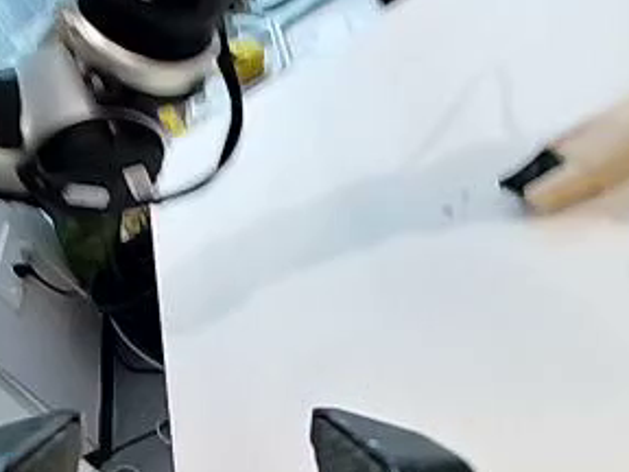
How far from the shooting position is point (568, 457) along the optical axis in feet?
0.866

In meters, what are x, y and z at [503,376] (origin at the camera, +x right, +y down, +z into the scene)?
(0.083, 0.063, 0.307)

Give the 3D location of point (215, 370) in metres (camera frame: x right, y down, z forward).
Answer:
(-0.058, 0.079, 0.390)

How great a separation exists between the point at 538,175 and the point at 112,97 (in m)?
0.217

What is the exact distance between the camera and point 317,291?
40.6cm

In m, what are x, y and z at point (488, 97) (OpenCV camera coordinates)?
(0.105, -0.082, 0.477)

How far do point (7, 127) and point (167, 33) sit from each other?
9.0 centimetres

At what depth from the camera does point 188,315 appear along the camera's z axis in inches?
17.54

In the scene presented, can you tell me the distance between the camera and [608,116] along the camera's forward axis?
392mm

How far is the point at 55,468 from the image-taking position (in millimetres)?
76

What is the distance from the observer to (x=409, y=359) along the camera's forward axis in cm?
33.7

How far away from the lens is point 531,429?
280 millimetres

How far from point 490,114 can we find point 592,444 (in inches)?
9.68

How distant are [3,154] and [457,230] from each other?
0.243 metres

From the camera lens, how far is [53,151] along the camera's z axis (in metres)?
0.315

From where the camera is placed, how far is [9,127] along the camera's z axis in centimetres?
31.9
